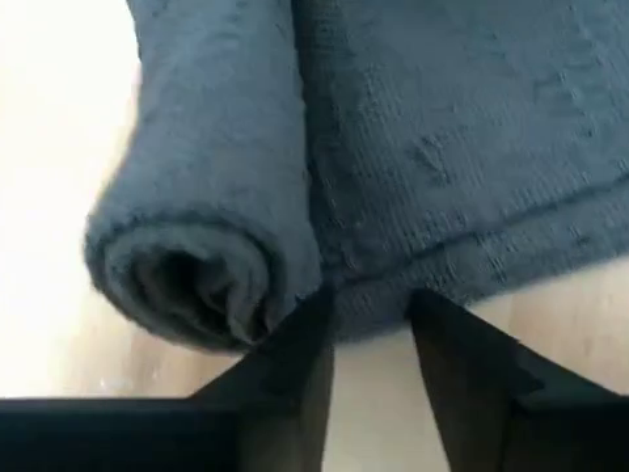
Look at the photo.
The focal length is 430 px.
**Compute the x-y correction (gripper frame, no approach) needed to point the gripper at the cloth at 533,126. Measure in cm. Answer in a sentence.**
The gripper should go 4.1 cm to the right and 4.4 cm up.

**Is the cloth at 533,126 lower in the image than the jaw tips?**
No.

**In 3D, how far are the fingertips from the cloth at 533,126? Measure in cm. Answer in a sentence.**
It's 6.3 cm.

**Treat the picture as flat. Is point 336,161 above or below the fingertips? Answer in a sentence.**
Point 336,161 appears above the fingertips in the picture.

